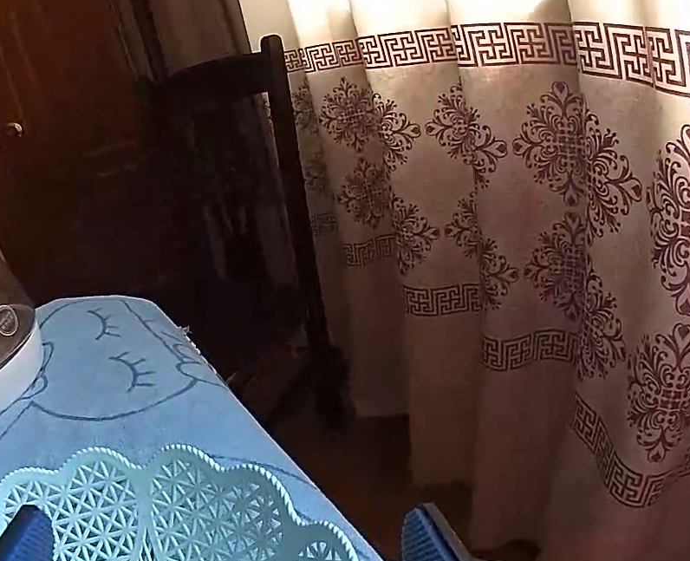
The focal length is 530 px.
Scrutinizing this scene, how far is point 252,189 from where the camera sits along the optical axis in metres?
1.212

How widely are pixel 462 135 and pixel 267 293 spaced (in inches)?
25.93

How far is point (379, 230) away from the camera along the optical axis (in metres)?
1.061

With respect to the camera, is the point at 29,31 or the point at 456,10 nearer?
the point at 456,10

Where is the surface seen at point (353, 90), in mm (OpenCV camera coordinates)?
(29, -360, 971)

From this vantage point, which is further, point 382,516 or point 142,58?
point 142,58

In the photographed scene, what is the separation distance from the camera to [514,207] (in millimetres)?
627

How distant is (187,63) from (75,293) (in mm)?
986

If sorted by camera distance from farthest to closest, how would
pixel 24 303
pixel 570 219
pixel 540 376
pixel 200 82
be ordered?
pixel 200 82 > pixel 540 376 > pixel 570 219 > pixel 24 303

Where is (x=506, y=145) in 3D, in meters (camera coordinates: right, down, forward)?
(0.193, -0.161, 0.595)

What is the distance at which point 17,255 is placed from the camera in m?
1.706

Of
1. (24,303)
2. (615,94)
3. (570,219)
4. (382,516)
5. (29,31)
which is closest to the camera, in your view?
(24,303)

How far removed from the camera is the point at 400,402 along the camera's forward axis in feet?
3.737

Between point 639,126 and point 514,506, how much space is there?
65.8cm

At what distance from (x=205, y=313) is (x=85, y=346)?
881 millimetres

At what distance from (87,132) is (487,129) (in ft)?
5.237

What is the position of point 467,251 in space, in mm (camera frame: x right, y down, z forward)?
(192, -48, 820)

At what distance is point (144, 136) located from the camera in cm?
181.2

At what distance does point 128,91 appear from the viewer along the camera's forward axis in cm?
174.3

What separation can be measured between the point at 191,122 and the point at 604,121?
37.48 inches

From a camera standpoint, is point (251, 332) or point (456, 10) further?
point (251, 332)

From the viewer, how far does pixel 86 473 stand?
7.95 inches

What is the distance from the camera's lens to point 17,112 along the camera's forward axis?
1.575 m
